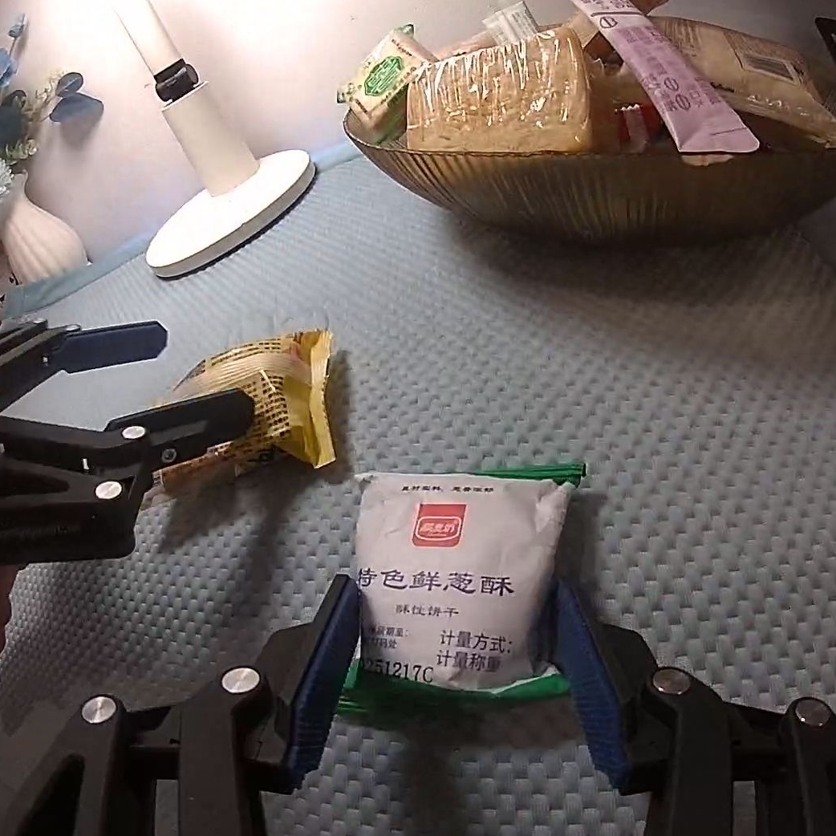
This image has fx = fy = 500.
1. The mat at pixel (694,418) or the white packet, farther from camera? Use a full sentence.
Between the mat and the white packet, the object deeper in the scene is the mat.
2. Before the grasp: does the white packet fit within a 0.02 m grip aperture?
no
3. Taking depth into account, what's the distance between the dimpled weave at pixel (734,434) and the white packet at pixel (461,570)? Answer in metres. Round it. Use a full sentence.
The distance from the dimpled weave to the white packet is 0.10 m.
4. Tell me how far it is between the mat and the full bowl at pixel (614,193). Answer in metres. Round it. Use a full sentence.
A string stretched from the mat to the full bowl would measure 0.08 m.
